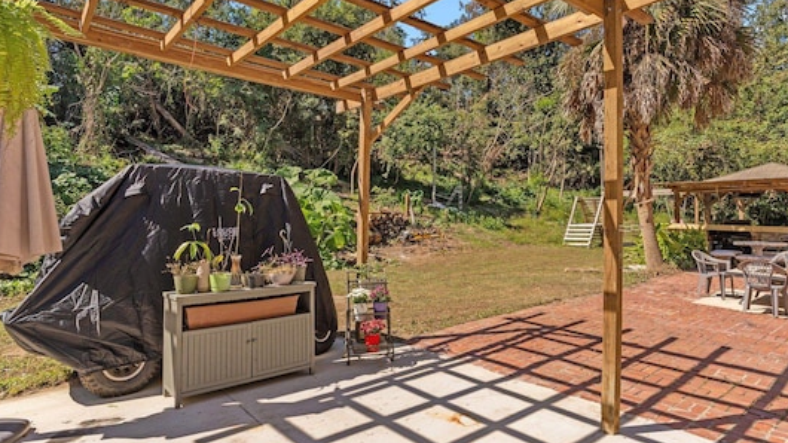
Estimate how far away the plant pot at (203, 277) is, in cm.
338.3
